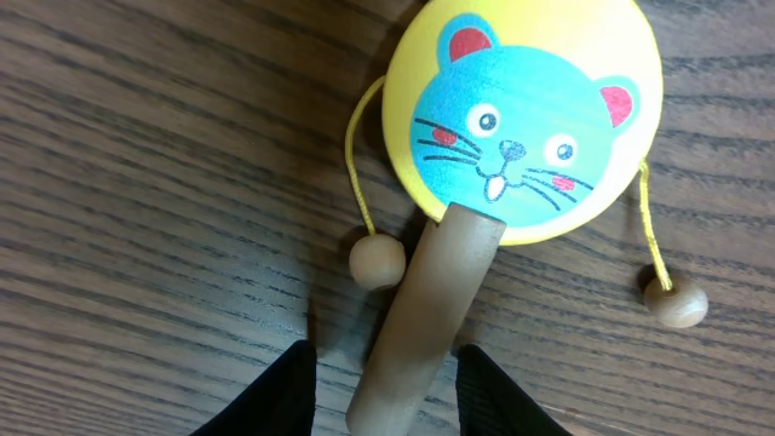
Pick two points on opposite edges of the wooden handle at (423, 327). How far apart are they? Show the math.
Physical size ≈ 1.5 cm
Endpoints: (388, 312), (453, 340)
Size in pixels = √((453 − 388)² + (340 − 312)²) = 71 px
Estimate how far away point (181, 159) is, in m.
0.084
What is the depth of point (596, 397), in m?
0.106
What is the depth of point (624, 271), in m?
0.093
